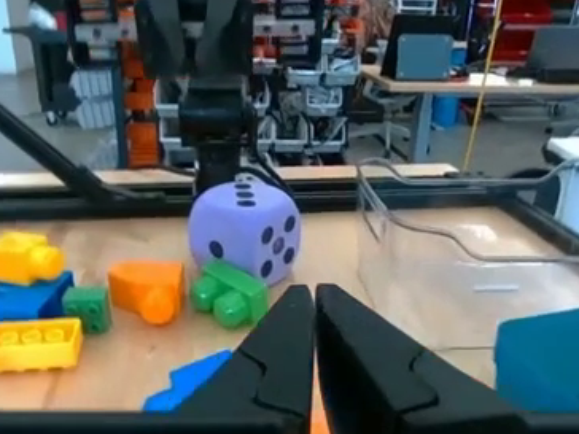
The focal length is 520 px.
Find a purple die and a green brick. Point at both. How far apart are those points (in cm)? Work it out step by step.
Purple die: pixel (245, 215), depth ≈ 44.1 cm
Green brick: pixel (86, 299), depth ≈ 39.4 cm
Gap in the image plane ≈ 13.7 cm
Depth gap = 44.1 - 39.4 = 4.7 cm
Total distance = √(gap in the image plane² + depth gap²) = √(13.7² + 4.7²) = 14.5 cm
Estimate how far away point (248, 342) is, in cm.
7.6
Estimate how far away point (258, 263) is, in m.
0.449
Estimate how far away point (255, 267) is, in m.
0.449
